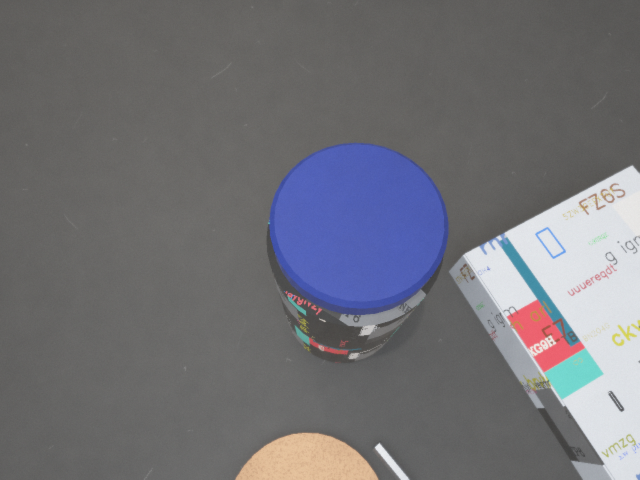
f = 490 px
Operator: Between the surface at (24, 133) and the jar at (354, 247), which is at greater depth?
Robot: surface at (24, 133)
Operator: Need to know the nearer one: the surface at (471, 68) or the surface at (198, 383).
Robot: surface at (198, 383)
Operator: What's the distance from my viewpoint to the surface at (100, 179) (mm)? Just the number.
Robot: 347
